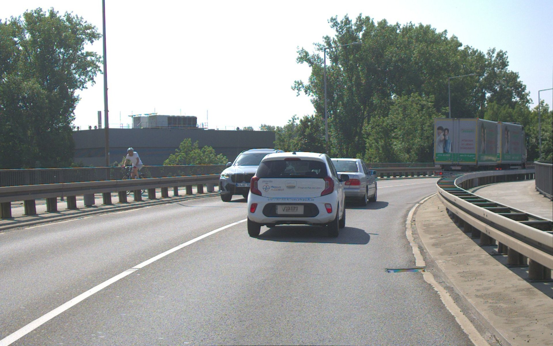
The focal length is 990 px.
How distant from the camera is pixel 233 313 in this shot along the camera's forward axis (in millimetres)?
8796

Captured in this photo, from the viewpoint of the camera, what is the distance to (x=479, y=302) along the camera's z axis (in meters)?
9.18

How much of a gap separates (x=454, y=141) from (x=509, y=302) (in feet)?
156

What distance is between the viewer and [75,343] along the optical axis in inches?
292

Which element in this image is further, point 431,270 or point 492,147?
point 492,147

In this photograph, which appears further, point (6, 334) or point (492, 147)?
point (492, 147)

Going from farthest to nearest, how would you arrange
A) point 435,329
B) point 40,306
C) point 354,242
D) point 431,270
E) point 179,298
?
point 354,242 > point 431,270 > point 179,298 > point 40,306 > point 435,329

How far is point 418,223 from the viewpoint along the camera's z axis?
66.1ft

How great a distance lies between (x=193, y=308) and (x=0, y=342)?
211 cm

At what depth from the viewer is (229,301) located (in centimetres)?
962

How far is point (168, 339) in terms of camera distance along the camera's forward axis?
25.3 feet

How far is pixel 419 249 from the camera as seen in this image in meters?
14.5

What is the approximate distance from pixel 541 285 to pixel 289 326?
302 cm

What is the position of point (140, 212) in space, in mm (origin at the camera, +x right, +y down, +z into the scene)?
(-3214, 1028, 23748)

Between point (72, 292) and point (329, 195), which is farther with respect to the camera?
point (329, 195)

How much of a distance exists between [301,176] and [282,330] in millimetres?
8561

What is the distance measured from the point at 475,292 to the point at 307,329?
245cm

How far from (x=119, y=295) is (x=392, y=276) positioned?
3.51 meters

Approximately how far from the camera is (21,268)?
12.1m

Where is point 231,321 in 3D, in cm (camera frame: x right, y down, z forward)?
(-37, 129, 846)

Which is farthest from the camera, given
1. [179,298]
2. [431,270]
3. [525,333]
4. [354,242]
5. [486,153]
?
[486,153]

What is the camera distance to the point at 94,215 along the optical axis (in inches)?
866

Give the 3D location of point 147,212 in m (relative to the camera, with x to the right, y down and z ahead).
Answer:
(-3.06, 1.03, 23.76)
